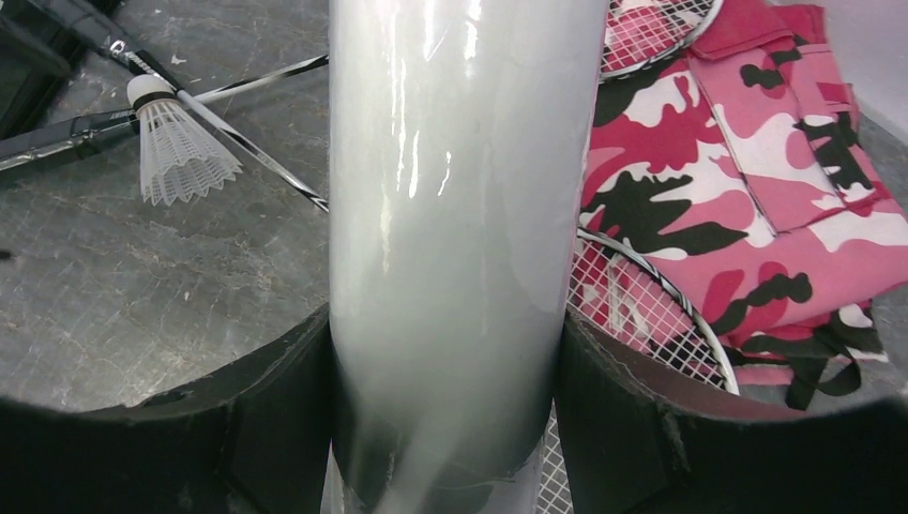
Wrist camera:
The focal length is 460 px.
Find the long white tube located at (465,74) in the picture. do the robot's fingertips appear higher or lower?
Lower
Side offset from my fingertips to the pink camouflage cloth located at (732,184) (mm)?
211 millimetres to the right
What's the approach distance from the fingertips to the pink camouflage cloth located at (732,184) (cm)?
17.8 centimetres
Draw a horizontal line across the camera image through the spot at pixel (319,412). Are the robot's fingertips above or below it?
Above
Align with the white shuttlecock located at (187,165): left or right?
Left
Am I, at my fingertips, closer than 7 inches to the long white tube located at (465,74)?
Yep
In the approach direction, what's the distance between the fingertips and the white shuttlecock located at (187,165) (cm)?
14.2 centimetres
